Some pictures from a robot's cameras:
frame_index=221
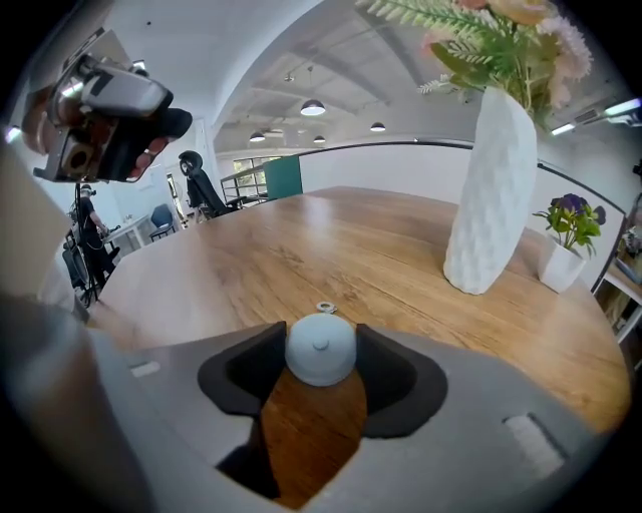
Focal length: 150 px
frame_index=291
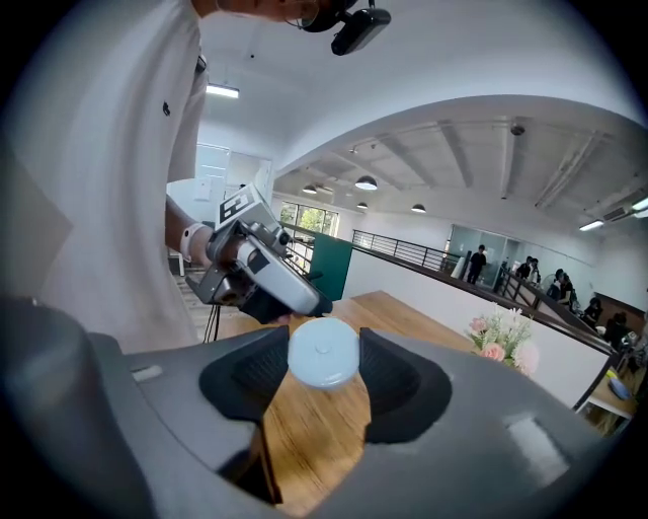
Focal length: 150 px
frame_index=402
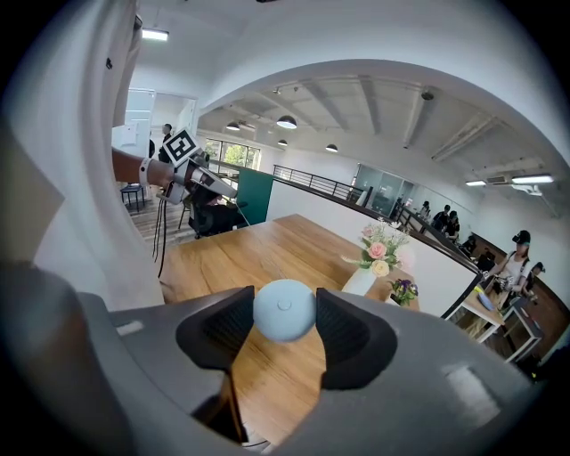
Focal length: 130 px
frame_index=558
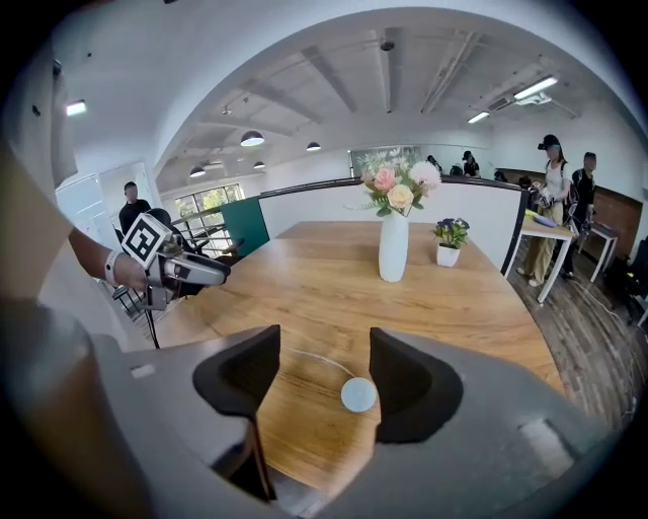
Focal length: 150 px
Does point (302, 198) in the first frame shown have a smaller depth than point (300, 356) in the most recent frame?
no
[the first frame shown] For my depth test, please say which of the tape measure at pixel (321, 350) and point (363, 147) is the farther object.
point (363, 147)
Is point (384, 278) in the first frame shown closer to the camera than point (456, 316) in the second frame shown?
yes
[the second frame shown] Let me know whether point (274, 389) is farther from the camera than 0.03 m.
yes
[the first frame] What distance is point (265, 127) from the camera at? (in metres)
4.554 m
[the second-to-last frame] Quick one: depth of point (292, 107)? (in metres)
3.980 m
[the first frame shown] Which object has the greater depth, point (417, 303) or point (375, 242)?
point (375, 242)
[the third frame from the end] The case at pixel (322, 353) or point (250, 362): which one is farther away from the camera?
the case at pixel (322, 353)
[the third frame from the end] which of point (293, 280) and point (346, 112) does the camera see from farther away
point (346, 112)
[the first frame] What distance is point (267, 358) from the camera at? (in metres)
0.071 m
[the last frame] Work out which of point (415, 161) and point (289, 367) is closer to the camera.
point (289, 367)
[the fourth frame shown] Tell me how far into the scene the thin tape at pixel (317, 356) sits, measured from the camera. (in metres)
0.246 m
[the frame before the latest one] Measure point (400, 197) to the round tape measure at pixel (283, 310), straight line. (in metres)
6.376 m
